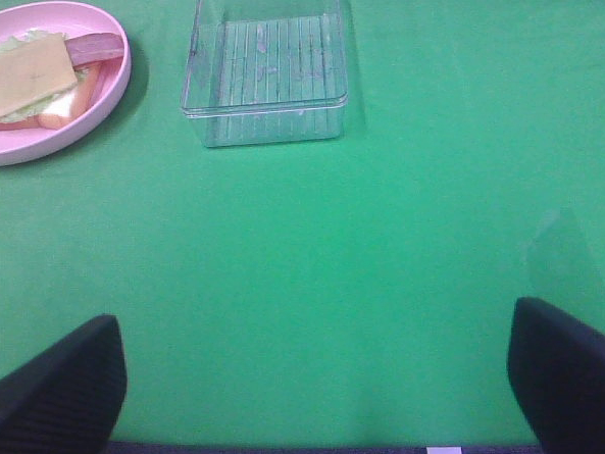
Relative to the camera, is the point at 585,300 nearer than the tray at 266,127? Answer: Yes
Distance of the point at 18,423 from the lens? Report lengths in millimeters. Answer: 82 mm
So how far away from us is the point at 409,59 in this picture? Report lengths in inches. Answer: 18.8 in
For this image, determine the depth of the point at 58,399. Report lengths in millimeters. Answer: 94 mm
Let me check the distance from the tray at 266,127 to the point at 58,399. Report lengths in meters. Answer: 0.346 m
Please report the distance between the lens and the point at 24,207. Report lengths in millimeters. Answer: 420 mm
